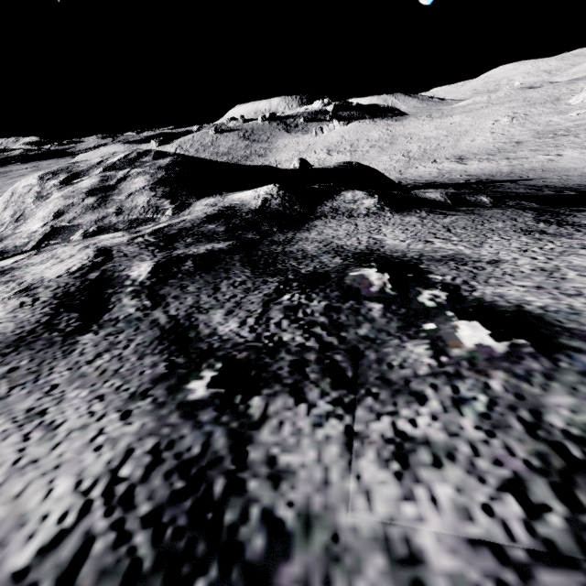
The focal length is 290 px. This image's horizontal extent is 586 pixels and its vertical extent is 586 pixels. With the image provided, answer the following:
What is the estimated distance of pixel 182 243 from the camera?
87.7 inches

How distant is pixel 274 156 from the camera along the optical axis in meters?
76.2

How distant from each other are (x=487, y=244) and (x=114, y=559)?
211cm

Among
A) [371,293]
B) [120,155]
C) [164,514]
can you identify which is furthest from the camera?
[120,155]

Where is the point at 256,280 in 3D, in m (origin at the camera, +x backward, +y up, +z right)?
(-1.60, 0.07, -0.20)

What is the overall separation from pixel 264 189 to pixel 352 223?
4.54 ft

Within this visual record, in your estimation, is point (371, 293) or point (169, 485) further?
point (371, 293)

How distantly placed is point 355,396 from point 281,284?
81cm

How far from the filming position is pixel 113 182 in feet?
15.9

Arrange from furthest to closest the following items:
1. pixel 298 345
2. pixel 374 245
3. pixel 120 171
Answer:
1. pixel 120 171
2. pixel 374 245
3. pixel 298 345

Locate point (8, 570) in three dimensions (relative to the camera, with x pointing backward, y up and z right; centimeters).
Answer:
(-48, -45, -46)

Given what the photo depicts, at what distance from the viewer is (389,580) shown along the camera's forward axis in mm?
444

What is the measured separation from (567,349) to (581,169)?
101 ft

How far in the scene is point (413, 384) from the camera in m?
0.80

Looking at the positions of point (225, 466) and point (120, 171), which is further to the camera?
point (120, 171)

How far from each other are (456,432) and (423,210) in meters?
2.79

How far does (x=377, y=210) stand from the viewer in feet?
9.85

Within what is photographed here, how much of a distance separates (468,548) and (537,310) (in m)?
0.85

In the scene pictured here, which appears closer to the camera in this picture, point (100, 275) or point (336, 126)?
point (100, 275)

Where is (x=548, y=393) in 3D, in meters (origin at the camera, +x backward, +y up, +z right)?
(-0.70, -0.24, 0.61)

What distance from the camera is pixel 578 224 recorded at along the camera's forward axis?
2.02m

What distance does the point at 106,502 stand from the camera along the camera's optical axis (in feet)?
1.87

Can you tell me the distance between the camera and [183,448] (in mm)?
674
